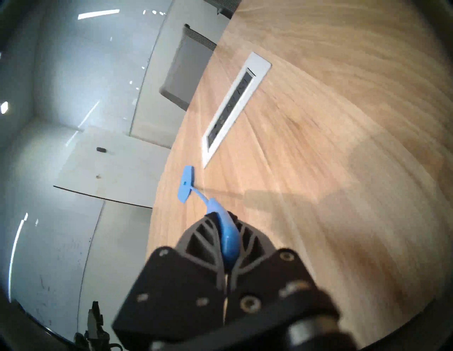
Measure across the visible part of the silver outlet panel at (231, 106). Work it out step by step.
True span ≈ 24.9 cm
Edge pixels: (202, 155), (262, 57)
Apparent span = √((262 - 202)² + (155 - 57)²) = 115 px
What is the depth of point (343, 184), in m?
0.118
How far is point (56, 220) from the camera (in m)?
1.627
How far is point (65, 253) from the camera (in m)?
1.486
